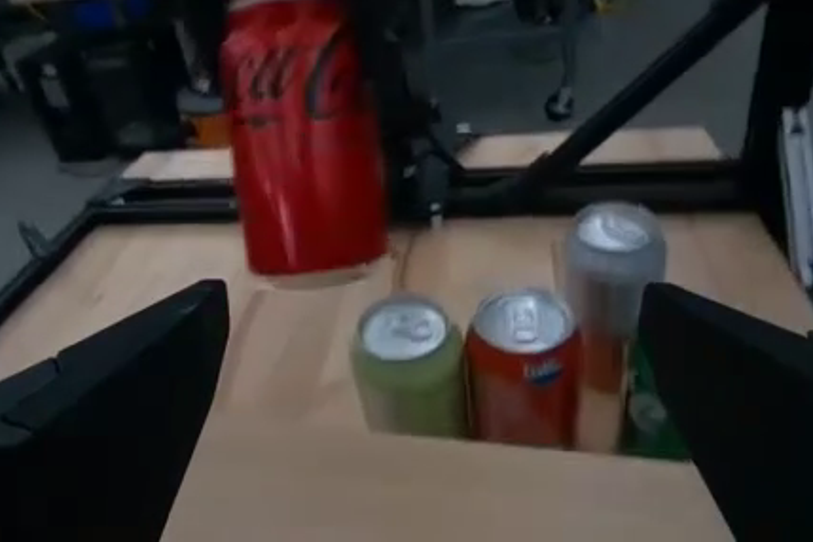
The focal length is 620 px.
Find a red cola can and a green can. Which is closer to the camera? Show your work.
Red cola can: at (302, 116), depth ~ 25.3 cm
Green can: at (652, 438), depth ~ 31.9 cm
Comparison: 25.3 < 31.9
Closer: red cola can
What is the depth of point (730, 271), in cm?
51.6
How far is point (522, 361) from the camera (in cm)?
31.8
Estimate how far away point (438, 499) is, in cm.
22.7
